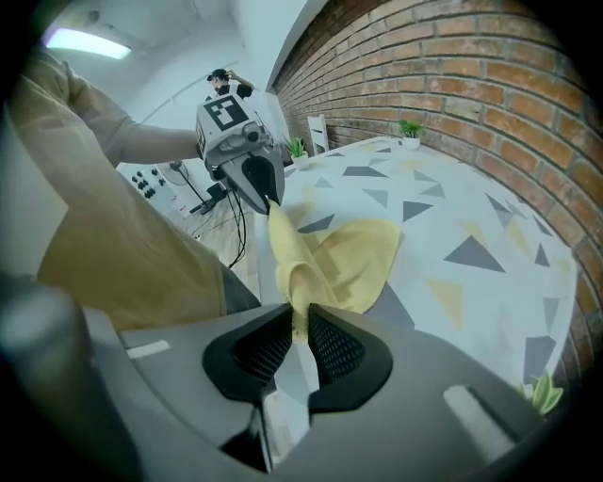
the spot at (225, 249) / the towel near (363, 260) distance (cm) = 161.5
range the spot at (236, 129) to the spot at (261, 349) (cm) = 25.2
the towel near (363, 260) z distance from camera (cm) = 18.4
